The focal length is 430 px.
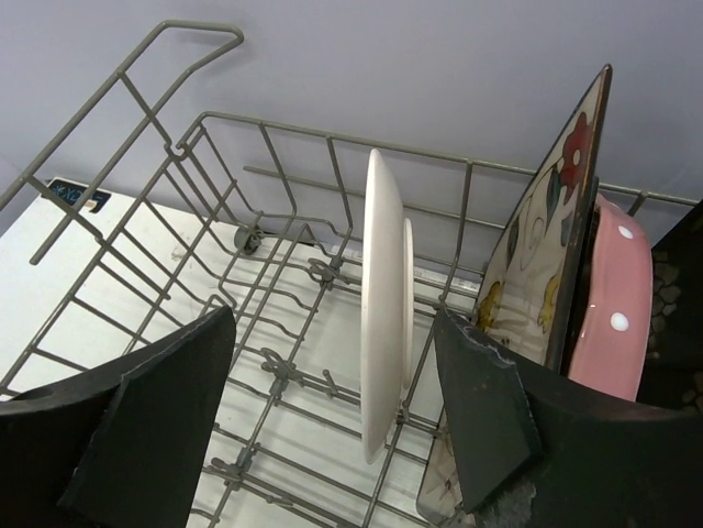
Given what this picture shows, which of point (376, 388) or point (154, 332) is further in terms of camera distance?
point (154, 332)

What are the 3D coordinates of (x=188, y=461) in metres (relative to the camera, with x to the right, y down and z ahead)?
(-0.041, 0.048, 0.107)

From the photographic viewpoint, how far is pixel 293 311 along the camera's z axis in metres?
0.426

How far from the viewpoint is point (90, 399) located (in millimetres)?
68

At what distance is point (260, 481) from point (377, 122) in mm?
296

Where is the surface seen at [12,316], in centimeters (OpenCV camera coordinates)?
(-39.5, 5.3, 49.6)

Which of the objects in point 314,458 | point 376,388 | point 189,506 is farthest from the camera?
point 314,458

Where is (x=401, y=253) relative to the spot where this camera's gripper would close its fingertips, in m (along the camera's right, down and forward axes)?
(0.032, -0.025, 0.078)

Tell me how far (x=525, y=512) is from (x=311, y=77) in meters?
0.285

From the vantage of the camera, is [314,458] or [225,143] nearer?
[314,458]

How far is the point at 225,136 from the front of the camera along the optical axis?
1.266 ft

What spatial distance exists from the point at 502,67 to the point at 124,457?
0.820ft

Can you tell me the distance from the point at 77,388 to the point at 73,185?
0.636 meters

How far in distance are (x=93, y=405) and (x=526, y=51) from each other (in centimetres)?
24.7

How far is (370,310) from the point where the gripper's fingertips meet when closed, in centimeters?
4.5

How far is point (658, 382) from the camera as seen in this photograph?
25.6 centimetres

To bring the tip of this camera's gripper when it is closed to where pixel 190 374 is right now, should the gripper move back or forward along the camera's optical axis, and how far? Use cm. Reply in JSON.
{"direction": "back", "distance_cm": 4.3}

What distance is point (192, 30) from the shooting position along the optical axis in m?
0.295

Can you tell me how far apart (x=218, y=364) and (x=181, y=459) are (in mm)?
32

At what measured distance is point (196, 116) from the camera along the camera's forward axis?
37.7cm

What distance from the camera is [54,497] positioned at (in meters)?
0.062

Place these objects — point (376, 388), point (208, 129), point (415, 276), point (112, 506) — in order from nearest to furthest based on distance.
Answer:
point (112, 506) < point (376, 388) < point (208, 129) < point (415, 276)

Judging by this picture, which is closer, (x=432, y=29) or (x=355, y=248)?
(x=432, y=29)

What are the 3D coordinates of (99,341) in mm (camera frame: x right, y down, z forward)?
(-273, 77, 461)

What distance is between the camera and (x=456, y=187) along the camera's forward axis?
0.333 meters

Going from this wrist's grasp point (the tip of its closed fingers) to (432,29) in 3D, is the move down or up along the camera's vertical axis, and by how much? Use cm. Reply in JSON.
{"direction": "up", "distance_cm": 14.8}

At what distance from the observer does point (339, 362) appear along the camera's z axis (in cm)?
39.7
